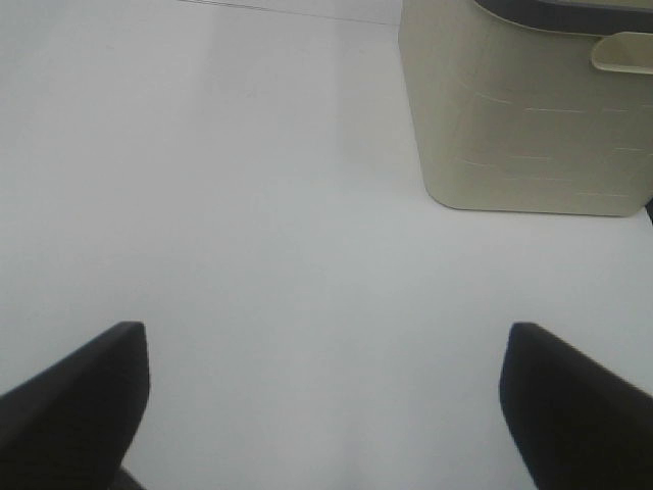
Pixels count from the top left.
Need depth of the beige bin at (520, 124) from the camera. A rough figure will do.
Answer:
approximately 39 cm
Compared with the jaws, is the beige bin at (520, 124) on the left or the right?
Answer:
right
